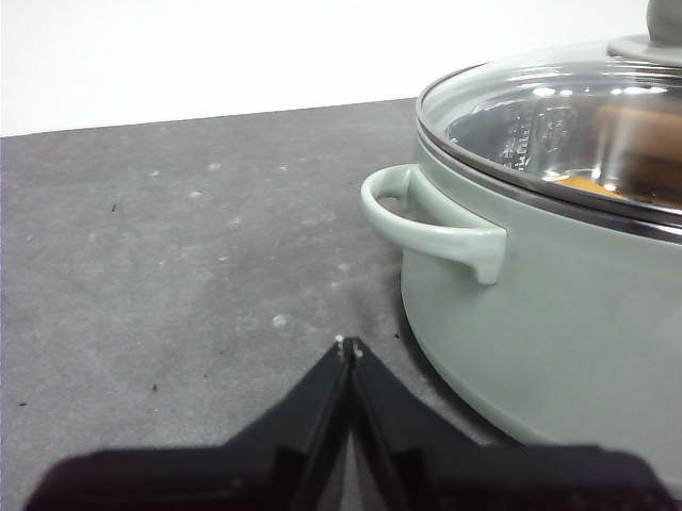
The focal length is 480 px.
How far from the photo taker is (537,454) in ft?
0.184

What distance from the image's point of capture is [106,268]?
387 mm

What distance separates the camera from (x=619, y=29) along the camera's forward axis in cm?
82.4

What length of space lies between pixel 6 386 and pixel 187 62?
1.755 feet

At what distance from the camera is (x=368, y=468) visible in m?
0.096

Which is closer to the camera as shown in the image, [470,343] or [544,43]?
[470,343]

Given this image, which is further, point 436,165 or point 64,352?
point 64,352

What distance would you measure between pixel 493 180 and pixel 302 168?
0.391 meters

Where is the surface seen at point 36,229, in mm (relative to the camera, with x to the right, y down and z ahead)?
(-288, -25, 448)

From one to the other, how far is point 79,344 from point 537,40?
0.800m

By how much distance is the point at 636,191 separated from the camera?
34.6cm

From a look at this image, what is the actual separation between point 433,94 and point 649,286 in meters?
0.154

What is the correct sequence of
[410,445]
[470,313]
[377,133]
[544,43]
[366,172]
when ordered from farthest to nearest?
[544,43] > [377,133] > [366,172] > [470,313] > [410,445]

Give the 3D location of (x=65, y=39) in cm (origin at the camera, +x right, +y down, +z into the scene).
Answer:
(-37.4, -28.6, 64.0)

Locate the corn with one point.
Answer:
(595,186)

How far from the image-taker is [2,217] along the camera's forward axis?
0.473 meters

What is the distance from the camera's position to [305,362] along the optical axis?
11.57 inches

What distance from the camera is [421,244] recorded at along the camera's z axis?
180 millimetres
